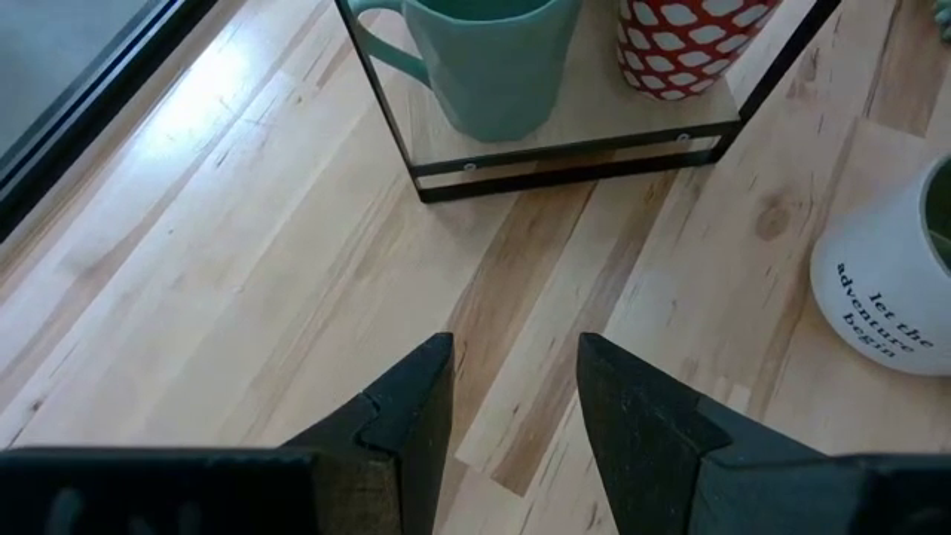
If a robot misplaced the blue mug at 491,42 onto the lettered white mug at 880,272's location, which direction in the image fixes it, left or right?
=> Left
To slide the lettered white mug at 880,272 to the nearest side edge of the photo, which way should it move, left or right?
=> Right
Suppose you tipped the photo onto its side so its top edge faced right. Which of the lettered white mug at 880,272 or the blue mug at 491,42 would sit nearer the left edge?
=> The lettered white mug
